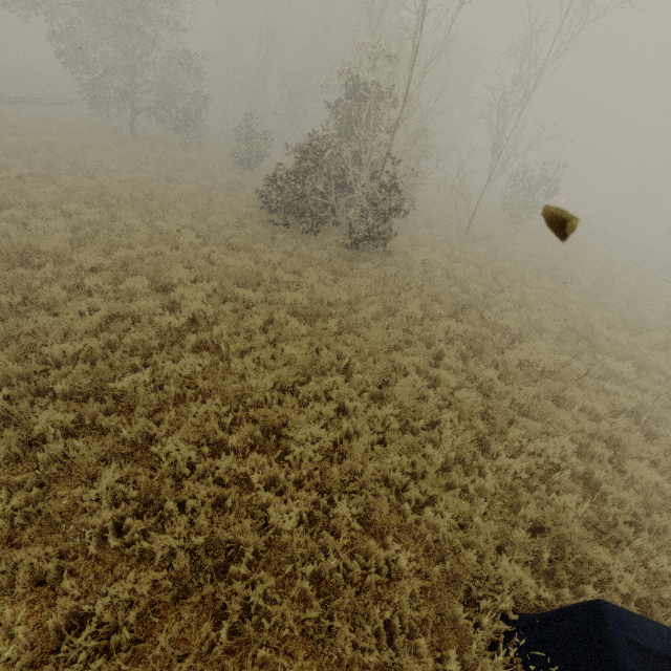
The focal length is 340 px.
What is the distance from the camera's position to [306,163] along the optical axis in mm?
12656

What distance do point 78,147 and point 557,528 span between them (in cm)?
2496

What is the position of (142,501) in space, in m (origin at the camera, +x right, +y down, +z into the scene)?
(-2.52, 2.17, 4.38)

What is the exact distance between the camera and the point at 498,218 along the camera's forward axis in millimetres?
27891

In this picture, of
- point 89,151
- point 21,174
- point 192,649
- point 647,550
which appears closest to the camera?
point 192,649

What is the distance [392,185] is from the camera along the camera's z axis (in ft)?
37.9

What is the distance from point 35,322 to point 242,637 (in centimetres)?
673

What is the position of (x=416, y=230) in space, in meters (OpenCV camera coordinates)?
(4.33, -5.61, 17.86)

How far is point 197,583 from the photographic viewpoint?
141 inches

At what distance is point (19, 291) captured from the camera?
22.5 feet

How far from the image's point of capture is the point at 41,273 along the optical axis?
788cm

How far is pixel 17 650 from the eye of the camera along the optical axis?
3203 millimetres

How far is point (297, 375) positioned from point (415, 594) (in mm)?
4040

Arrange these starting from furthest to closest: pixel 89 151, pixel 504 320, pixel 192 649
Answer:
1. pixel 89 151
2. pixel 504 320
3. pixel 192 649

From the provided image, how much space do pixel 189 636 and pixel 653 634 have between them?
452 centimetres

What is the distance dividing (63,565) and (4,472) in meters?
1.76

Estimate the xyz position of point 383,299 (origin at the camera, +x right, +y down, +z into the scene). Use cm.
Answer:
(154, -117, 1084)

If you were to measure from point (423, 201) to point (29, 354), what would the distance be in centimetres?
2581

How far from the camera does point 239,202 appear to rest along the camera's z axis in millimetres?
15188

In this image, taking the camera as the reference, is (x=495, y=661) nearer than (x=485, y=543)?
Yes

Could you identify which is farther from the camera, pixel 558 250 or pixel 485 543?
pixel 558 250

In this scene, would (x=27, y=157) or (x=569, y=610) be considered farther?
(x=27, y=157)
